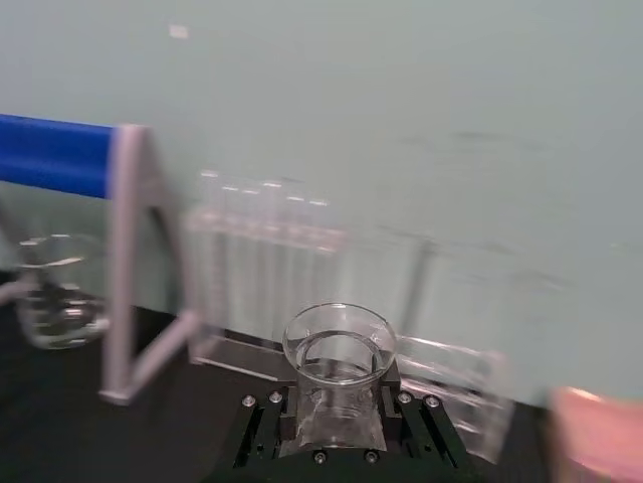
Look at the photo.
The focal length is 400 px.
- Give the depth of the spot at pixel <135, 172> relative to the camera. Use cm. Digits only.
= 36.5
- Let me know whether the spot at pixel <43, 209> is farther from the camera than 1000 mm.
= No.
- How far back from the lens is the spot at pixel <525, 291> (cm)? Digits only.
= 39.6
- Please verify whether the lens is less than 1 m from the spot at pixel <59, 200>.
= Yes.
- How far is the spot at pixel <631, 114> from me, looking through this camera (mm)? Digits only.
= 318
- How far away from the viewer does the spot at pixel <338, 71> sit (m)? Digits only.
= 0.372
